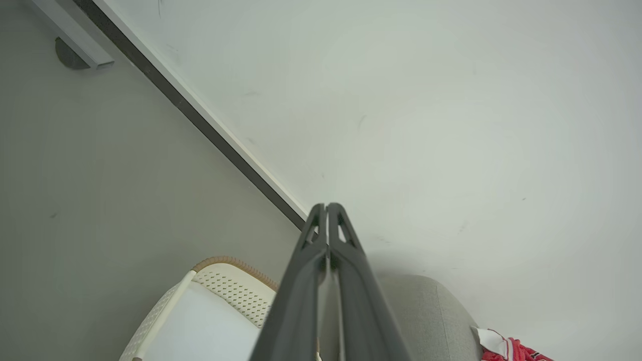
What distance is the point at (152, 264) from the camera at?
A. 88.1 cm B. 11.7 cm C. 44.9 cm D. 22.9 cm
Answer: C. 44.9 cm
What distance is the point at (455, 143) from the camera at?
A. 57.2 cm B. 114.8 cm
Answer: A. 57.2 cm
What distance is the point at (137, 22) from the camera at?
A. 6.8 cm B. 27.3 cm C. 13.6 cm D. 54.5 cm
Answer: D. 54.5 cm
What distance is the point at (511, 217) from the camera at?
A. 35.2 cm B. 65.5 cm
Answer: B. 65.5 cm
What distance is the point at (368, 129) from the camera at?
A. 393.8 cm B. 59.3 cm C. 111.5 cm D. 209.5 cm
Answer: B. 59.3 cm
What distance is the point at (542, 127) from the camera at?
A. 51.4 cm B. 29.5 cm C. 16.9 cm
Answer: A. 51.4 cm
